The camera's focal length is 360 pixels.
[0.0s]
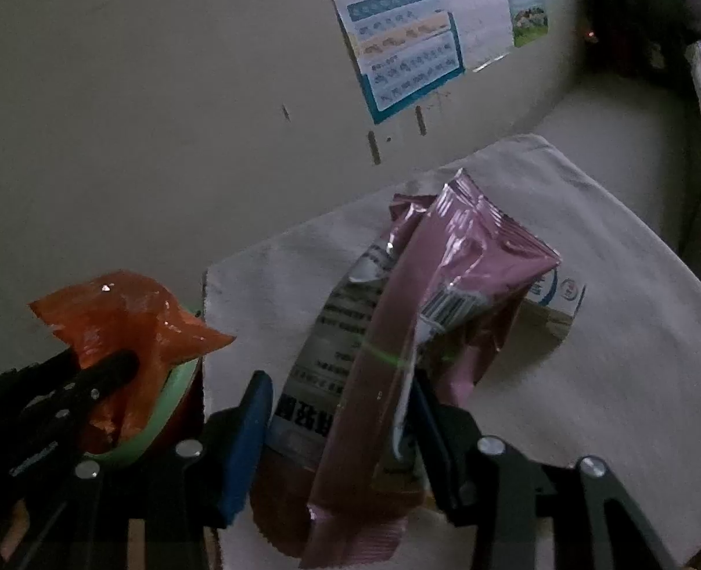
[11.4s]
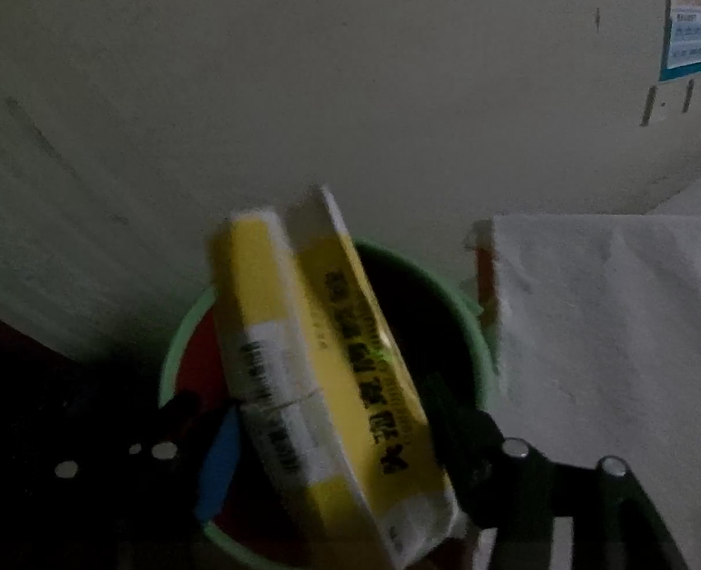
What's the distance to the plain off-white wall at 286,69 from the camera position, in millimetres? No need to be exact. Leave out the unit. 259
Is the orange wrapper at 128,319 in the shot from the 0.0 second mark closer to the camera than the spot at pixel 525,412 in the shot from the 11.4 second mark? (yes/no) Yes.
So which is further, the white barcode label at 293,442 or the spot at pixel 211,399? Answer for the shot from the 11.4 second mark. spot at pixel 211,399
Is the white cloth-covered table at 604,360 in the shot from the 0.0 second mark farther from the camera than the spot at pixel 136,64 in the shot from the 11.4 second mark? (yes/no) Yes.
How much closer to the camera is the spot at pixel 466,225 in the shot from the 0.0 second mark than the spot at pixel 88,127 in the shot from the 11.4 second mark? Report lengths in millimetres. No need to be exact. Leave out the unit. 103
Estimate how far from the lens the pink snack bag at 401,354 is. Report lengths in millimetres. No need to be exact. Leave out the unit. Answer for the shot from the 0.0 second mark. 101
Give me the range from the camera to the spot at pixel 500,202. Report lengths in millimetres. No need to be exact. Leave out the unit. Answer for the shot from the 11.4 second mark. 477
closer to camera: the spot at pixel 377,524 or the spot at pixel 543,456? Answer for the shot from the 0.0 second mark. spot at pixel 377,524
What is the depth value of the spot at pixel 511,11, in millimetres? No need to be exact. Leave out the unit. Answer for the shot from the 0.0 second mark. 880
